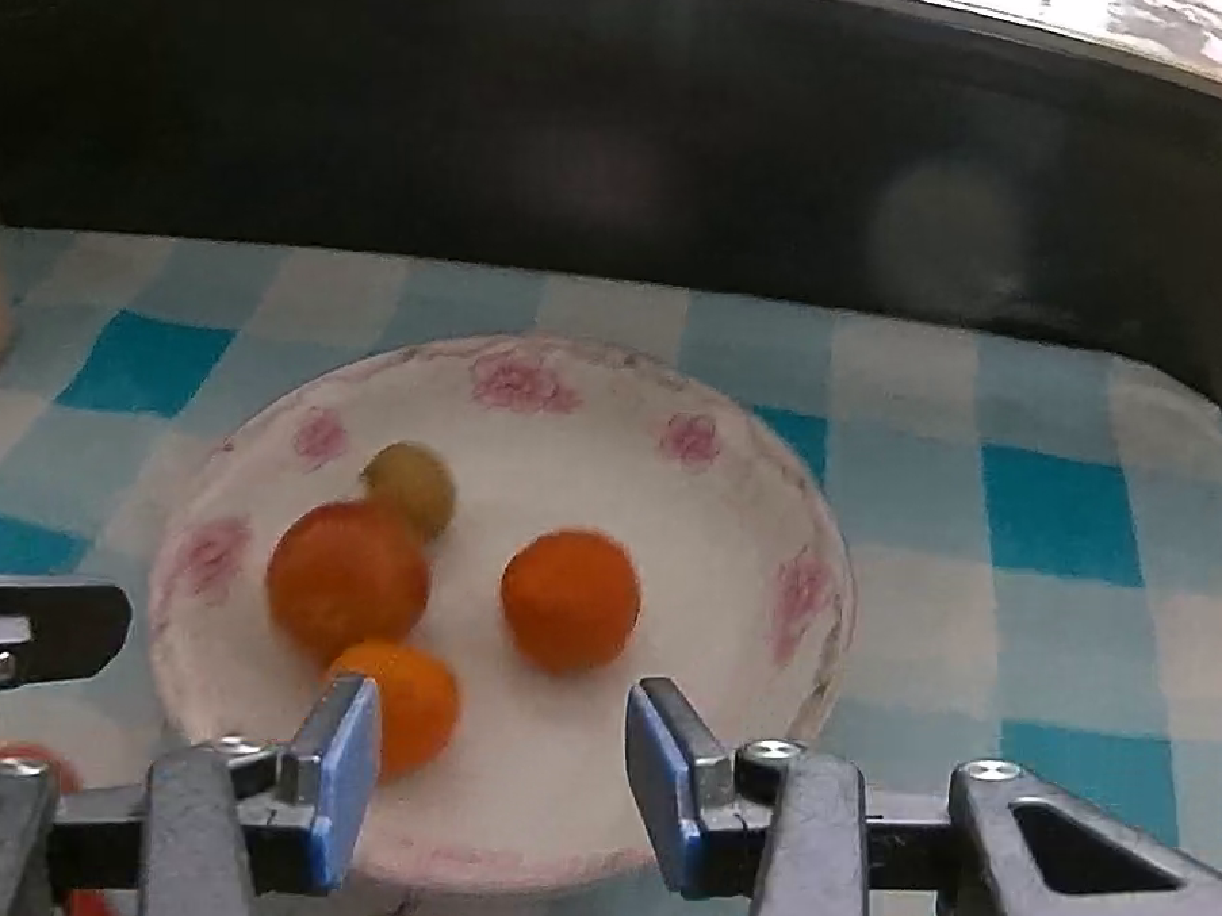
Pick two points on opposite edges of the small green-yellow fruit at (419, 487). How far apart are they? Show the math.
Real span ≈ 2.7 cm
Opposite edges: (375, 454), (454, 514)
Span in pixels = √((454 - 375)² + (514 - 454)²) = 99 px
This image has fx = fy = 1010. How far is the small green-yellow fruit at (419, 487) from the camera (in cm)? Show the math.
Distance = focal length × real span / span in pixels = 1010 × 2.7 / 99 = 27.5 cm
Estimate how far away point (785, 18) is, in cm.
27.9
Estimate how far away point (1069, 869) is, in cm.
7.1
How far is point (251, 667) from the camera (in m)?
0.25
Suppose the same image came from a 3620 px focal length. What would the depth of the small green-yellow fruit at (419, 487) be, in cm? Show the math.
Distance = focal length × real span / span in pixels = 3620 × 2.7 / 99 = 98.7 cm
